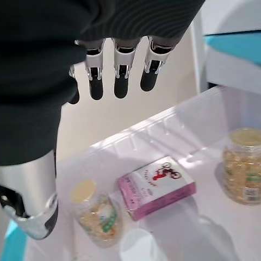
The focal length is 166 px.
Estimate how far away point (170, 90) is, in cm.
57.2
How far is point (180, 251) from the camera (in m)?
0.200
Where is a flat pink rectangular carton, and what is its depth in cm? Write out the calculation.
Location: (156, 186)
Opposite edges: (123, 201), (185, 172)
Size in the image = sqrt((185 - 123)^2 + (201 - 172)^2) = 68 px
True size: about 11.0 cm
Distance = focal length * true size / size in the image = 166 * 11.0 / 68 = 26.9 cm
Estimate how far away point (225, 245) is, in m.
0.188
